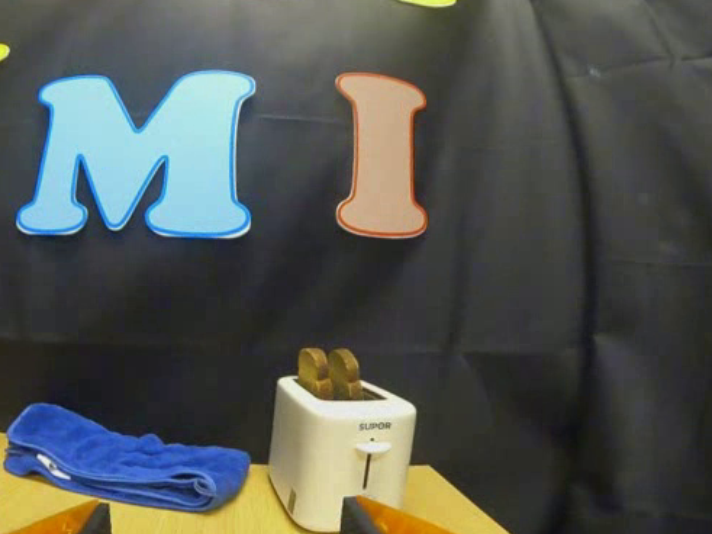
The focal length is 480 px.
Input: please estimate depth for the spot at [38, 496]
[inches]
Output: 14.7 inches
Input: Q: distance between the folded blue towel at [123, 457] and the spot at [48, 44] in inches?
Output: 30.6 inches
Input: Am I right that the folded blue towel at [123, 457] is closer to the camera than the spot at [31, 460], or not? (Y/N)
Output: N
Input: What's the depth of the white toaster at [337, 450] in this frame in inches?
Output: 17.1 inches
